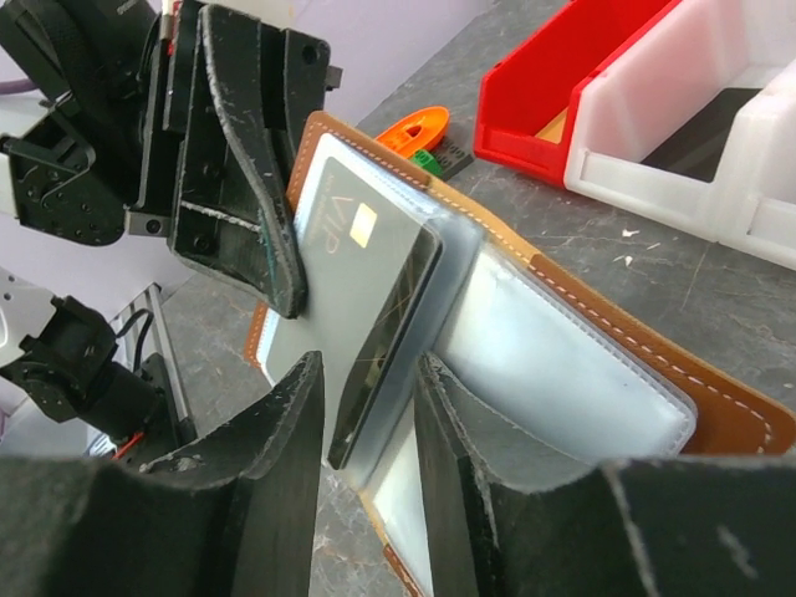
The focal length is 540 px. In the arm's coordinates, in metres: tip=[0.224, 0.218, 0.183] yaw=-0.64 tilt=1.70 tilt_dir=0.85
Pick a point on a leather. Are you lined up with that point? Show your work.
Leather: pixel (745, 425)
Going straight down, the gripper lands at: (369, 360)
Error right in the image ≈ 0.074 m
Error up in the image ≈ -0.044 m
Image right, in the arm's axes = (cos(yaw), sin(yaw)) = (cos(-0.64), sin(-0.64)) = (0.802, -0.597)
Image up, in the arm's axes = (-sin(yaw), cos(yaw)) = (0.597, 0.802)
Move = error right × image right + error up × image up = 0.074 × (0.802, -0.597) + (-0.044) × (0.597, 0.802) = (0.033, -0.079) m
Target = tip + move = (0.224, 0.218) + (0.033, -0.079) = (0.257, 0.139) m
Distance to move = √(0.033² + (-0.079)²) = 0.086 m
Lined up (within 0.02 m)? 0.086 ≥ 0.02, so no
